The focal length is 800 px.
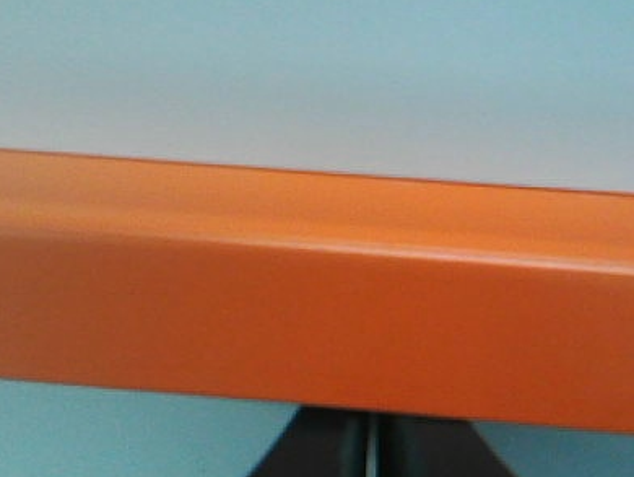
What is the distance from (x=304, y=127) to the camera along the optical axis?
0.111m

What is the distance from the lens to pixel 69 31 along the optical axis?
112mm

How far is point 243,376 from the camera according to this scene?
0.094 m

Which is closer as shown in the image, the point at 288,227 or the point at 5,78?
the point at 288,227

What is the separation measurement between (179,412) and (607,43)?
123mm

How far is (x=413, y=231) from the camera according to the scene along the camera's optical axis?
0.310 ft

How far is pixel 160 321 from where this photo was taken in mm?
96

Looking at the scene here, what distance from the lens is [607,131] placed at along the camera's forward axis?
0.340 feet

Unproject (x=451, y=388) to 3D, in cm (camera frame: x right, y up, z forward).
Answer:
(1.5, -1.7, 9.0)

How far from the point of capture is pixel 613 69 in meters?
0.099

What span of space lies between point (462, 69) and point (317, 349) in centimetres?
4.1

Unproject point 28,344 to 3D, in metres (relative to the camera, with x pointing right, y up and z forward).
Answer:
(-0.034, -0.012, 0.100)

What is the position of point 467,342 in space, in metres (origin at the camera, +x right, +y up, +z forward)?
(0.017, -0.012, 0.089)

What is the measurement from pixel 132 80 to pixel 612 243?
0.067 m

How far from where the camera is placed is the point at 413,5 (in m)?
0.100

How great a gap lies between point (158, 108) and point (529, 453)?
110mm

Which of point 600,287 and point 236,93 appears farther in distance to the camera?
point 236,93

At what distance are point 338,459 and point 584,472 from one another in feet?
0.340

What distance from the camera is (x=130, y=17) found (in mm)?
109

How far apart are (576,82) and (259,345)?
2.05 inches

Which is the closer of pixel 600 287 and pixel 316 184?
pixel 600 287
